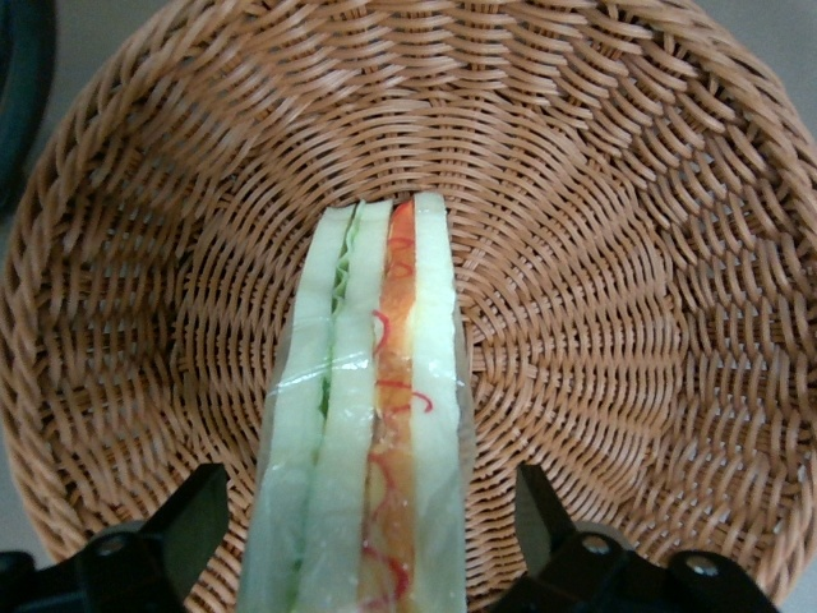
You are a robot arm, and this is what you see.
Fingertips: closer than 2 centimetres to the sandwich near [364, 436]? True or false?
False
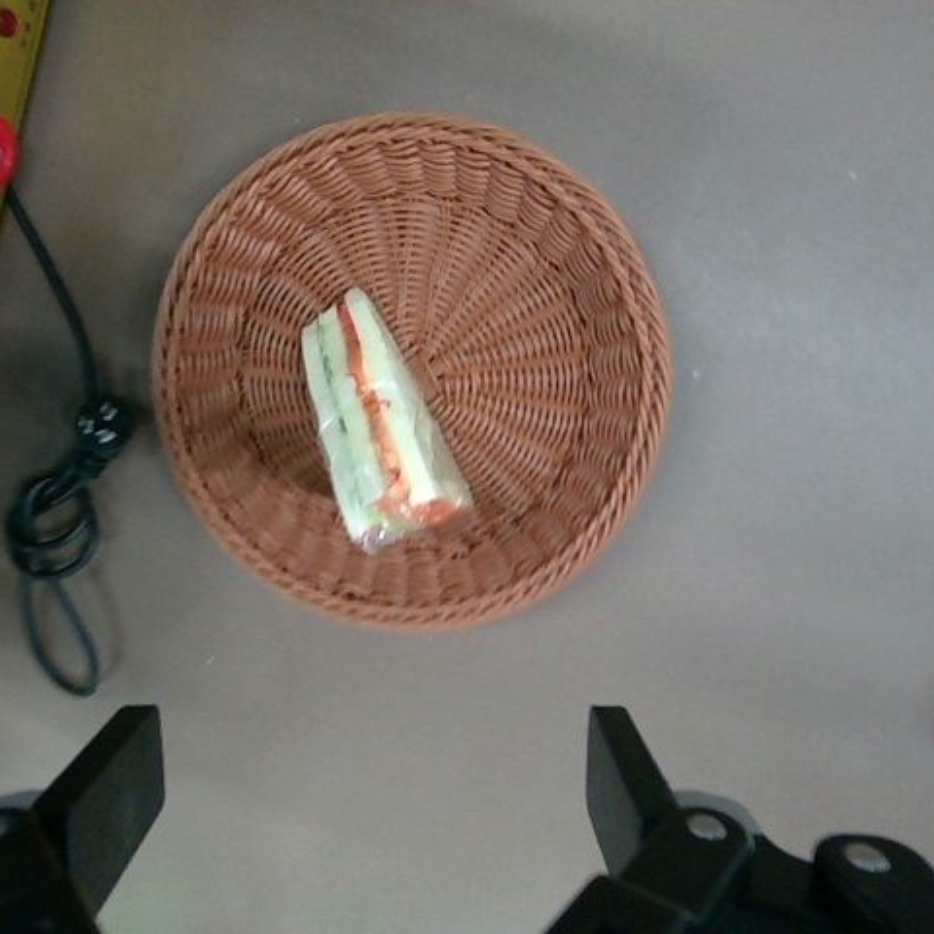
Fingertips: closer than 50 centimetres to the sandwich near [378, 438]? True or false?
True
